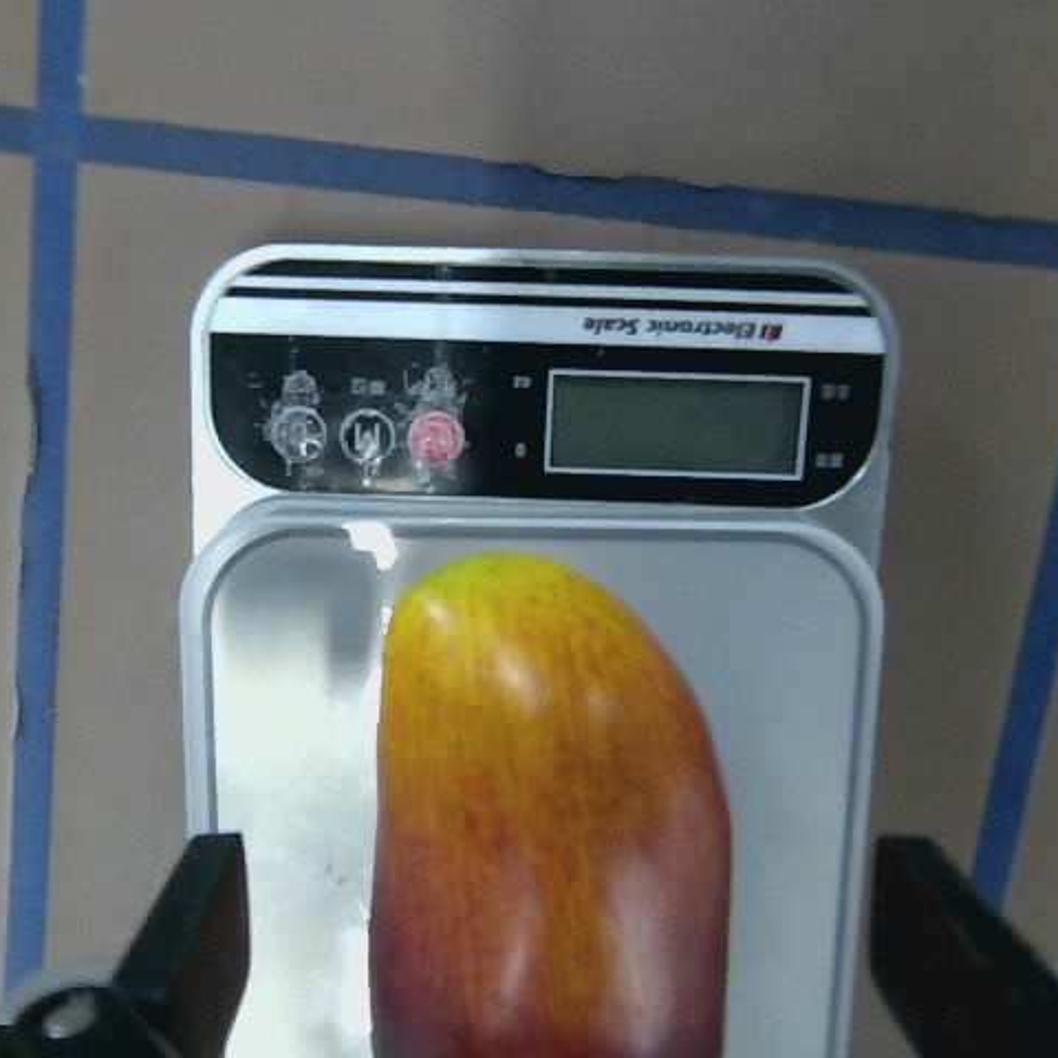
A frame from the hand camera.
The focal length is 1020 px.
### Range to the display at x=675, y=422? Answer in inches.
Maybe 8.8 inches.

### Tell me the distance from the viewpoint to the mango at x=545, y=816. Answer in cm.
Somewhere near 16.1 centimetres.

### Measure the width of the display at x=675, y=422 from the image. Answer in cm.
Maybe 2.3 centimetres.

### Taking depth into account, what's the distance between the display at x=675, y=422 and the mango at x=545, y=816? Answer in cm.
The distance is about 9.9 centimetres.

